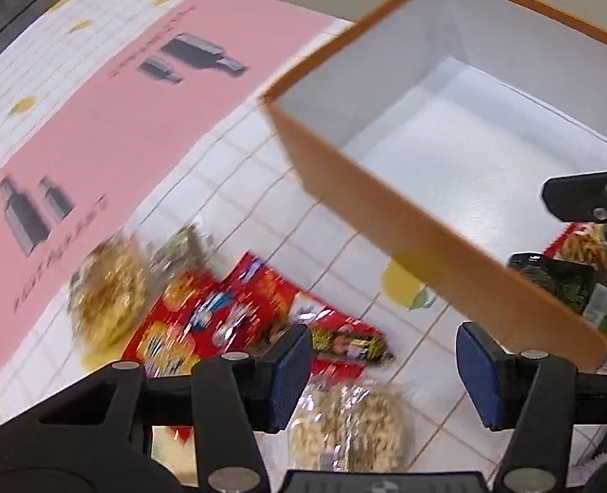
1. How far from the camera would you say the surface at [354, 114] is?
0.445 m
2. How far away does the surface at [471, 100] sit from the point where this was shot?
0.451 m
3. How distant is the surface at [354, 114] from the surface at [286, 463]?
0.302 m
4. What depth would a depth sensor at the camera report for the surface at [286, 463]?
0.342 m
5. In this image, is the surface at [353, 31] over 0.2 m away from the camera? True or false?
true
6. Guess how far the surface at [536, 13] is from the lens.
0.347 m
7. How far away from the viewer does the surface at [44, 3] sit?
2.144 m
